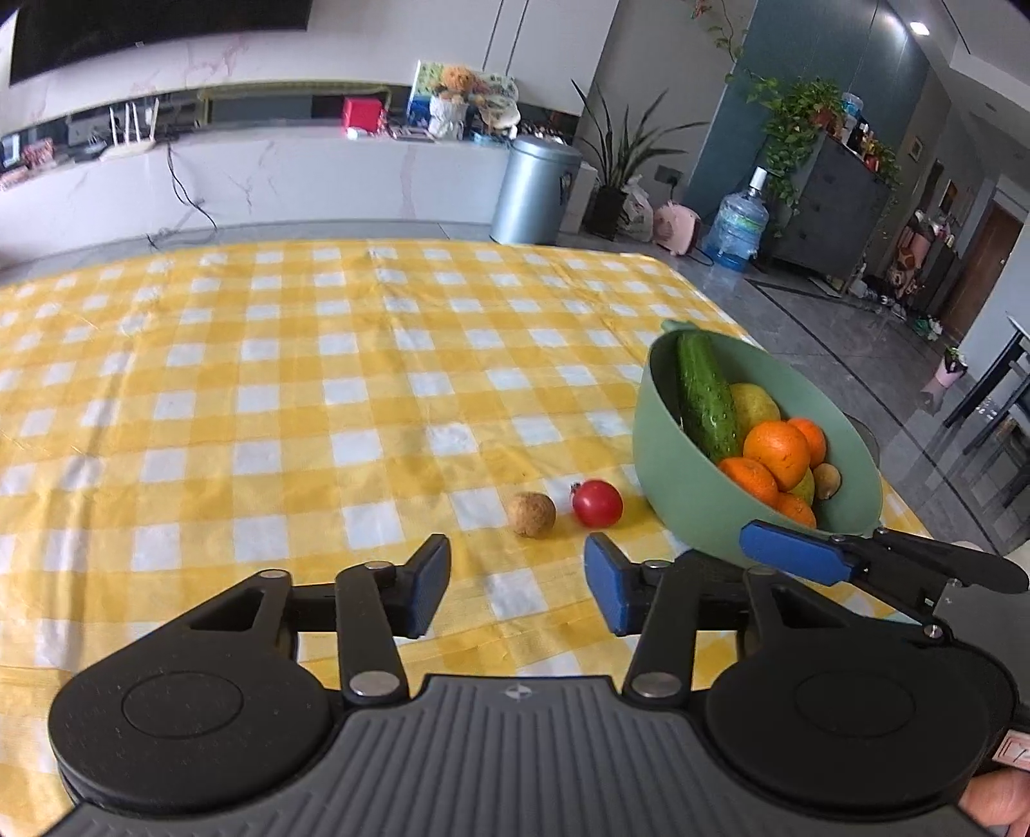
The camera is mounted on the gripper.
Planning a pinch grasp on the small brown round fruit located at (531, 512): how wide is it, in cm? Leave out the unit. Answer: 2.7
The cucumber or the green bowl: which one is nearer the camera? Answer: green bowl
